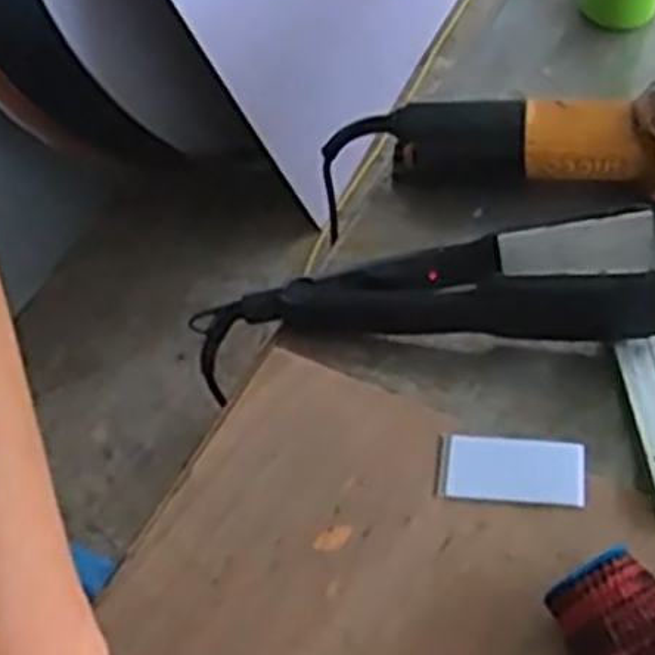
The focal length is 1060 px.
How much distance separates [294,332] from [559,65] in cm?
33.2

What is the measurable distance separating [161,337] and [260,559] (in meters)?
1.043

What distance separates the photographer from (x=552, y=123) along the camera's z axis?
0.716 m

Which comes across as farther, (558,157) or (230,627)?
(558,157)

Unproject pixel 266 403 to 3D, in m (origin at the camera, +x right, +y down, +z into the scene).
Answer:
(-0.035, 0.044, 0.645)

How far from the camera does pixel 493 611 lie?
1.861 feet

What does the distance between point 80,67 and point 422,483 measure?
899mm

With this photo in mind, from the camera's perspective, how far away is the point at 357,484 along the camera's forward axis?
607 mm

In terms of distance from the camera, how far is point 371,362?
690 millimetres

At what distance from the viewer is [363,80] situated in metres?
2.012

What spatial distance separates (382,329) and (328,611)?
0.620 feet

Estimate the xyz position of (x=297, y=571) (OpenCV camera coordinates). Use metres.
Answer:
(-0.014, 0.128, 0.587)

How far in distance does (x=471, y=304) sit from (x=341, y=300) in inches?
3.30

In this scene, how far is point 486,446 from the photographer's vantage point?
2.021 ft

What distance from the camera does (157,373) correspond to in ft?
5.210

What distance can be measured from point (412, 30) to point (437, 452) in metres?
1.483

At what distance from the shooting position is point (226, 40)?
80.24 inches

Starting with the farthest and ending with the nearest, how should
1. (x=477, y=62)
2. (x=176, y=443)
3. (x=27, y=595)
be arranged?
(x=176, y=443) > (x=477, y=62) > (x=27, y=595)

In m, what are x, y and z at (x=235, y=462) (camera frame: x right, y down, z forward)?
(-0.051, 0.076, 0.628)

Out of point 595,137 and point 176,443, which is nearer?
point 595,137

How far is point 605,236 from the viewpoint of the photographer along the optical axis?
0.664 meters

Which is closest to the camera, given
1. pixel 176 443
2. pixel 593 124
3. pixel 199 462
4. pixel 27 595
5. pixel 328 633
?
pixel 27 595
